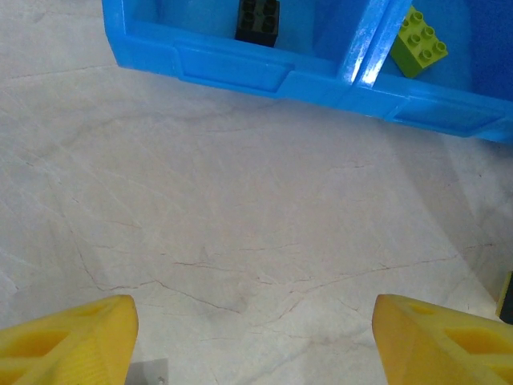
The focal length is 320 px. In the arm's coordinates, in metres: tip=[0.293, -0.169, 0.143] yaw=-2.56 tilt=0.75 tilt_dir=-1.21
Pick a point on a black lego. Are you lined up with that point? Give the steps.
Black lego: pixel (258, 20)
Going straight down, the gripper lands at: (215, 295)
Gap right in the picture ≈ 0.025 m
Gap up in the picture ≈ 0.202 m
Picture right, in the arm's axes = (cos(yaw), sin(yaw)) = (cos(-2.56), sin(-2.56)) = (-0.836, -0.549)
Picture up, in the arm's axes = (-sin(yaw), cos(yaw)) = (0.549, -0.836)
Move = gap right * picture right + gap up * picture up = 0.025 * (-0.836, -0.549) + 0.202 * (0.549, -0.836) = (0.090, -0.183) m
New position = tip + move = (0.293, -0.169) + (0.090, -0.183) = (0.383, -0.352) m
Distance to move = sqrt(0.090^2 + (-0.183)^2) = 0.204 m
Lined up (within 0.02 m)? 0.204 >= 0.02, so no
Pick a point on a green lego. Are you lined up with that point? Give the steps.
Green lego: pixel (419, 40)
Going straight down, the gripper lands at: (215, 295)
Gap right in the picture ≈ 0.158 m
Gap up in the picture ≈ 0.199 m
Picture right, in the arm's axes = (cos(yaw), sin(yaw)) = (cos(-2.56), sin(-2.56)) = (-0.836, -0.549)
Picture up, in the arm's axes = (-sin(yaw), cos(yaw)) = (0.549, -0.836)
Move = gap right * picture right + gap up * picture up = 0.158 * (-0.836, -0.549) + 0.199 * (0.549, -0.836) = (-0.023, -0.253) m
New position = tip + move = (0.293, -0.169) + (-0.023, -0.253) = (0.270, -0.422) m
Distance to move = sqrt((-0.023)^2 + (-0.253)^2) = 0.254 m
Lined up (within 0.02 m)? 0.254 >= 0.02, so no
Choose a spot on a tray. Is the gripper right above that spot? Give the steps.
Tray: pixel (240, 68)
Going straight down, the gripper lands at: (215, 295)
Gap right in the picture ≈ 0.008 m
Gap up in the picture ≈ 0.141 m
Picture right, in the arm's axes = (cos(yaw), sin(yaw)) = (cos(-2.56), sin(-2.56)) = (-0.836, -0.549)
Picture up, in the arm's axes = (-sin(yaw), cos(yaw)) = (0.549, -0.836)
Move = gap right * picture right + gap up * picture up = 0.008 * (-0.836, -0.549) + 0.141 * (0.549, -0.836) = (0.071, -0.122) m
New position = tip + move = (0.293, -0.169) + (0.071, -0.122) = (0.364, -0.291) m
Distance to move = sqrt(0.071^2 + (-0.122)^2) = 0.141 m
Lined up (within 0.02 m)? 0.141 >= 0.02, so no
